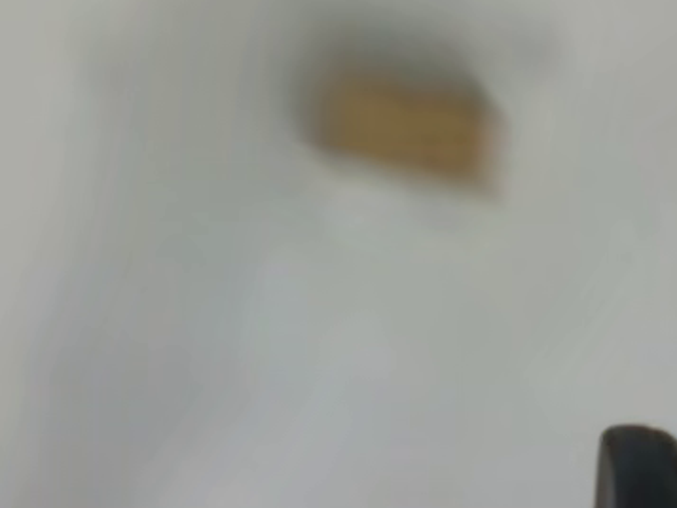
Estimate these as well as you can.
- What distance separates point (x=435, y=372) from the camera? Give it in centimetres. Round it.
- It's roughly 45 centimetres from the lens.
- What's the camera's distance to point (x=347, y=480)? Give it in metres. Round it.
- 0.46 metres.
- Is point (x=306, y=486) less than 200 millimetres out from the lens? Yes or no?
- no
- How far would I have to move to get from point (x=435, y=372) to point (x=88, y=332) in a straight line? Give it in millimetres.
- They're about 131 millimetres apart.
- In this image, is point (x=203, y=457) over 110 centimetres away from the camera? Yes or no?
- no
